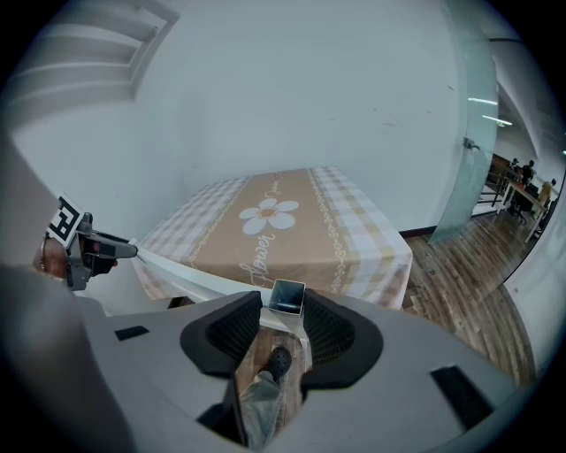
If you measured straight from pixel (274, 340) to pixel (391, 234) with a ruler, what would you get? Taking depth into account, pixel (274, 340) and pixel (391, 234) are 84.9 centimeters apart.
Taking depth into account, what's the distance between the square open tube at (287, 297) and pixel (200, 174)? The segment joining the square open tube at (287, 297) and pixel (200, 174) has a length of 96.3 centimeters.
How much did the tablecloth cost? Can't tell from the photo
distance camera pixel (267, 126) Seen from the camera, pixel (267, 126) lies at a depth of 62.6 centimeters.
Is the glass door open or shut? Open
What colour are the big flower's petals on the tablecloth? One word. White
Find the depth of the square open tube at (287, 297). The range from the camera to the square open tube at (287, 297) is 11.1 centimeters.
